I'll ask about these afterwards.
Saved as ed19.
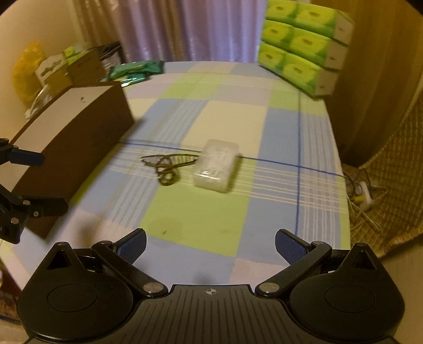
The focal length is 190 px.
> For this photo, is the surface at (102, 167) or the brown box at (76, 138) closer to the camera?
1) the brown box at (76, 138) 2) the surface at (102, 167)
1
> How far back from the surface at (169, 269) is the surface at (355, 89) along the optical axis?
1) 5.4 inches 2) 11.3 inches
2
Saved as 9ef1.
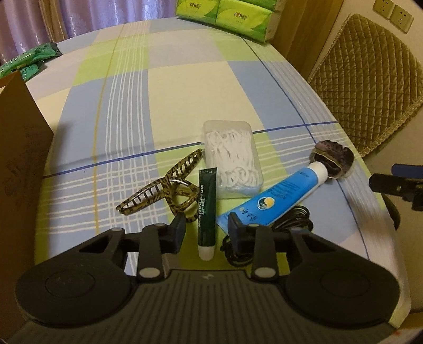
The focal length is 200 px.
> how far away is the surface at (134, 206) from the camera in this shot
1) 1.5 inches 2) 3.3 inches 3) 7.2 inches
3
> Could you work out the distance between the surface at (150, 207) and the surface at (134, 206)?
0.6 inches
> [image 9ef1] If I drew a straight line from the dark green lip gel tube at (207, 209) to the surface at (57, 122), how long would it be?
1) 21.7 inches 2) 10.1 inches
2
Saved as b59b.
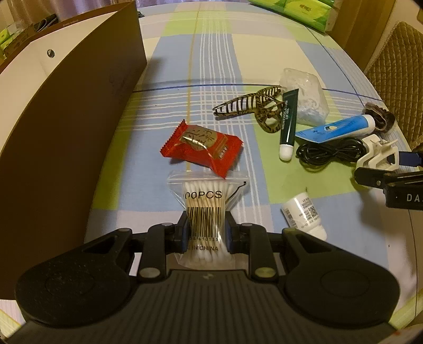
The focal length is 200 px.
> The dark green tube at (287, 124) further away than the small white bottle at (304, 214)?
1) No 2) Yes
2
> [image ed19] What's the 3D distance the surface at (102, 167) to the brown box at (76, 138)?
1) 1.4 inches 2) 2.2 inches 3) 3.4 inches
3
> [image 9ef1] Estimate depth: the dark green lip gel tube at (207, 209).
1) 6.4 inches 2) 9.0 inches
1
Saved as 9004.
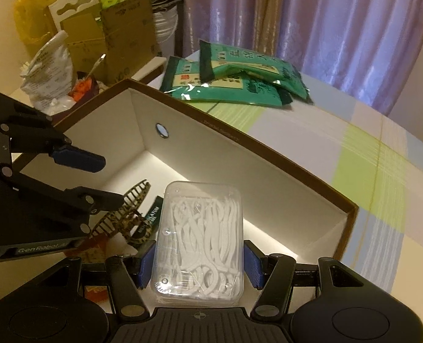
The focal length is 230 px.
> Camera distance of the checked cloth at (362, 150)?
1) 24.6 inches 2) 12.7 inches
2
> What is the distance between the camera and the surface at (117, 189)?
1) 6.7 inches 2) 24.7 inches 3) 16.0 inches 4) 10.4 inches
4
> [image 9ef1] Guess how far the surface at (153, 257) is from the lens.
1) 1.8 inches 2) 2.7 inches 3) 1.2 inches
2
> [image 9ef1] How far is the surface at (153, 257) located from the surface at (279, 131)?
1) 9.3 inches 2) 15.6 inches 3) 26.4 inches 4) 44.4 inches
1
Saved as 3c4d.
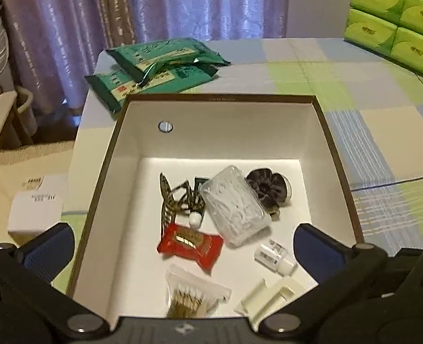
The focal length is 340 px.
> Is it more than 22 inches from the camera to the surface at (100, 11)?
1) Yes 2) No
1
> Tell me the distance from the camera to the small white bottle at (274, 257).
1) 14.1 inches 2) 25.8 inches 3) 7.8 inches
1
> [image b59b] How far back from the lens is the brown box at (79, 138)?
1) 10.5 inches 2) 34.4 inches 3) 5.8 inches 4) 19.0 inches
3
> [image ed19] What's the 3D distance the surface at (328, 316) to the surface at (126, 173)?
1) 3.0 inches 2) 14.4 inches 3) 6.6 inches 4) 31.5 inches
2
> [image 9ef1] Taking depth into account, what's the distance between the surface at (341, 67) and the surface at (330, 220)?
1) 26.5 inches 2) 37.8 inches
1
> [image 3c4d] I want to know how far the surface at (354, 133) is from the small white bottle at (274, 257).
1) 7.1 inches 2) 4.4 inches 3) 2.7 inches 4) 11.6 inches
4
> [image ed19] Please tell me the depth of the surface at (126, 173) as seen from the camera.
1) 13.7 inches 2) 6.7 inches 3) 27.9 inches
1
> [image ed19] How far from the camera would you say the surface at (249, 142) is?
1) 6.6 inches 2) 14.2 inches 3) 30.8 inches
2
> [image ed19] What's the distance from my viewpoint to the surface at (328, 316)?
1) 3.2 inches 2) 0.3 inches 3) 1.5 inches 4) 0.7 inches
3
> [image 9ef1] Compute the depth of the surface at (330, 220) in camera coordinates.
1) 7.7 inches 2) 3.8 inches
1
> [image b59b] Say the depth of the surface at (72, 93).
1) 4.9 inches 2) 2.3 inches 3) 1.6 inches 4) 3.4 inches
1
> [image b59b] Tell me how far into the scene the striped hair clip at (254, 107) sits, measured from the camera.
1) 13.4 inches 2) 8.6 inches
2
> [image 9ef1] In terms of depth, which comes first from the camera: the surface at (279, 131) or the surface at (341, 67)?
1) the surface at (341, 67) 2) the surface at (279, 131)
2
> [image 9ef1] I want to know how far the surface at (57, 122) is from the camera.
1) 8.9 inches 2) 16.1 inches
1
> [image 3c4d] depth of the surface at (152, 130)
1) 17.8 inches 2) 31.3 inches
1
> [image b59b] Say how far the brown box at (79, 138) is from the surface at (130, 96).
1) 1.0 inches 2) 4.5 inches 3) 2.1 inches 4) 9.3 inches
2
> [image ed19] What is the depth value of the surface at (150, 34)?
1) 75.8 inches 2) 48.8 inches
2
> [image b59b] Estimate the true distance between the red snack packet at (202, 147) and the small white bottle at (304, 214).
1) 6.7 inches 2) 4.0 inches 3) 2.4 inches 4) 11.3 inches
2
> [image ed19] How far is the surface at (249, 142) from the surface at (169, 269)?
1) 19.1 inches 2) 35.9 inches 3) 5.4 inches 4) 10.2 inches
4
